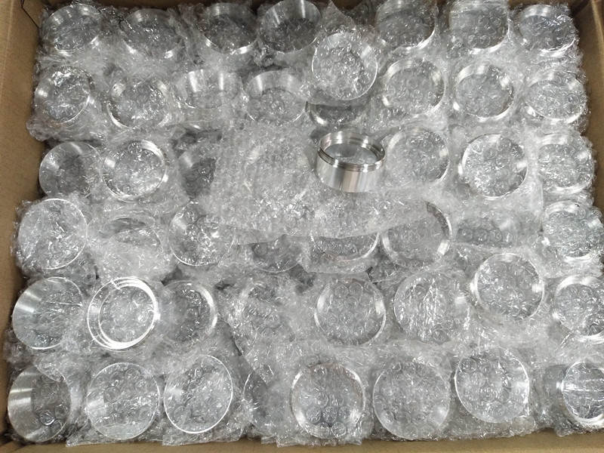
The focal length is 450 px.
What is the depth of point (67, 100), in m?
0.42
